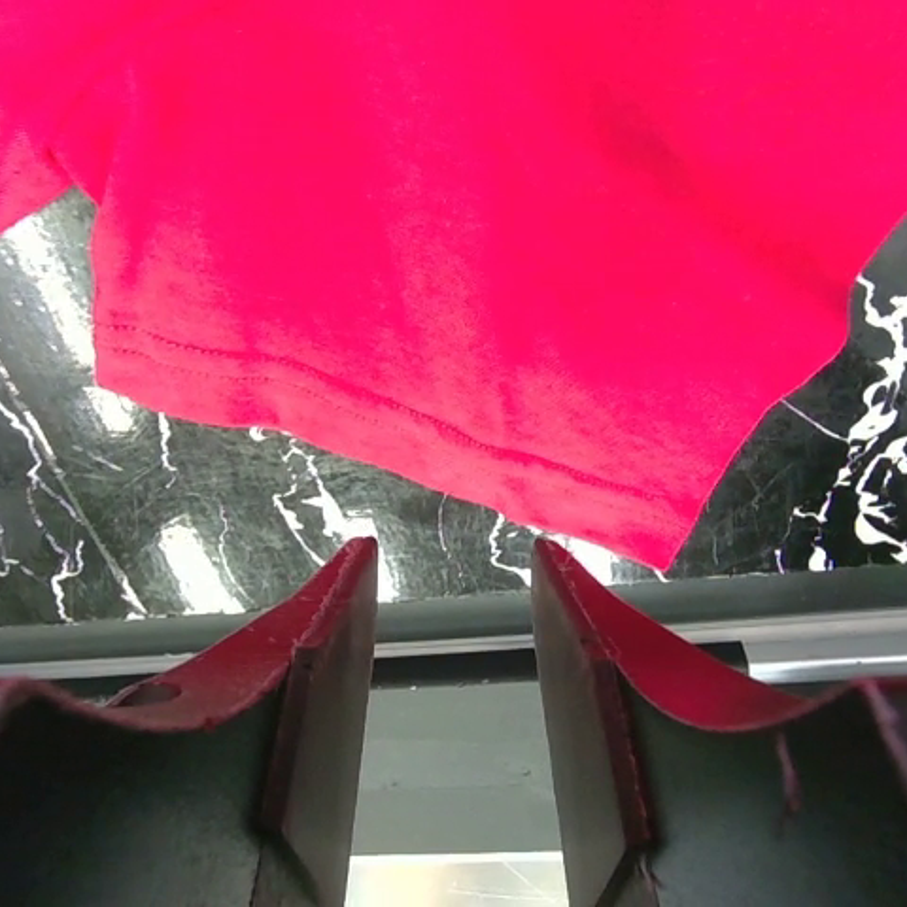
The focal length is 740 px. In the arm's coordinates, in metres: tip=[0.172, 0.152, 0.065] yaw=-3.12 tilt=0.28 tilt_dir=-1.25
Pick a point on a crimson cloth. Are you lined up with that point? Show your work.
Crimson cloth: at (511, 250)
Where the gripper would land: (472, 415)
Gap right in the image ≈ 0.009 m
Gap up in the image ≈ 0.045 m
Image right, in the arm's axes = (cos(yaw), sin(yaw)) = (cos(-3.12), sin(-3.12)) = (-1.000, -0.022)
Image up, in the arm's axes = (-sin(yaw), cos(yaw)) = (0.022, -1.000)
Move = gap right × image right + gap up × image up = 0.009 × (-1.000, -0.022) + 0.045 × (0.022, -1.000) = (-0.008, -0.045) m
Target = tip + move = (0.172, 0.152) + (-0.008, -0.045) = (0.164, 0.107) m
Distance to move = √((-0.008)² + (-0.045)²) = 0.046 m
Lined up (within 0.02 m)? 0.046 ≥ 0.02, so no
